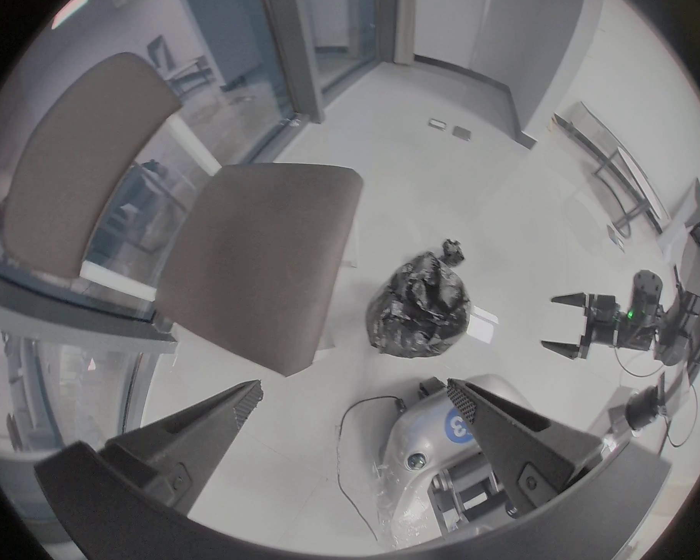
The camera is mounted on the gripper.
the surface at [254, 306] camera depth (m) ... 0.280
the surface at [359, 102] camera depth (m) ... 1.128
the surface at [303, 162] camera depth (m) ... 0.950
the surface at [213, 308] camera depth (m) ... 0.283
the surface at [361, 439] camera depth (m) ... 0.577
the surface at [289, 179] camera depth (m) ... 0.348
